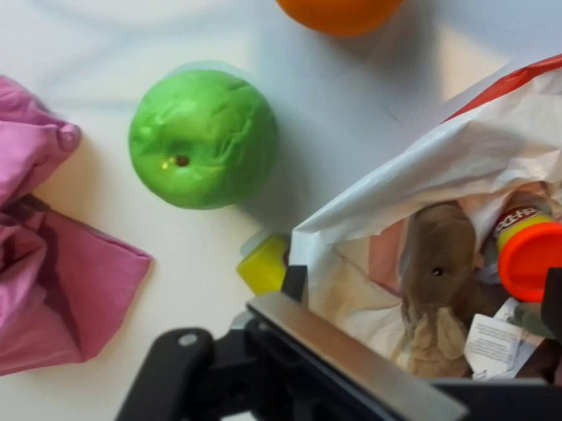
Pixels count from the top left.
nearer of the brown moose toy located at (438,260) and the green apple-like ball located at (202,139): The green apple-like ball
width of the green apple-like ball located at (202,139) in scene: 79 millimetres
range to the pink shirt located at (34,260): 309 millimetres
